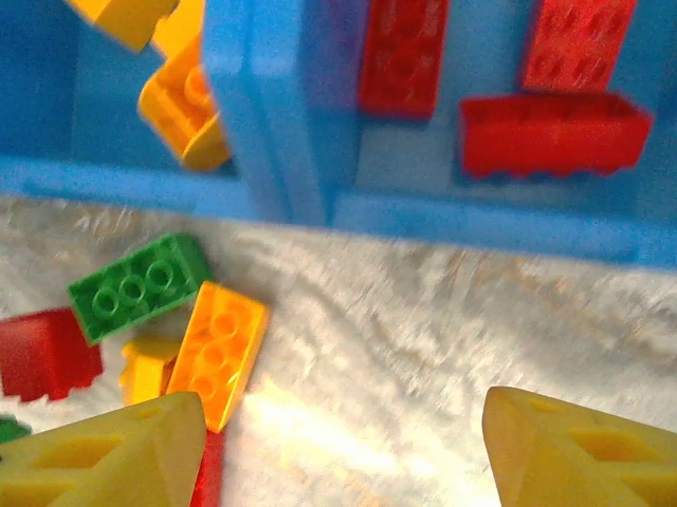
To tow the orange plate @ column 217, row 354 further from the centre of the photo, which side of it should the rope be tied to, left or right?
a: left b: right
a: left
In a left-right flipped copy of this image, is the red block @ column 48, row 354 to the left or right of the gripper?
a: left b: right
b: right
Suppose the image is cut in two down the middle and only the left piece is saved. Is the part of the orange plate @ column 217, row 354 in the saved piece?
a: yes b: no
a: yes
If this photo were printed as a transparency, would the red block @ column 48, row 354 appear on the right or left when viewed face-down?
a: left b: right
b: right
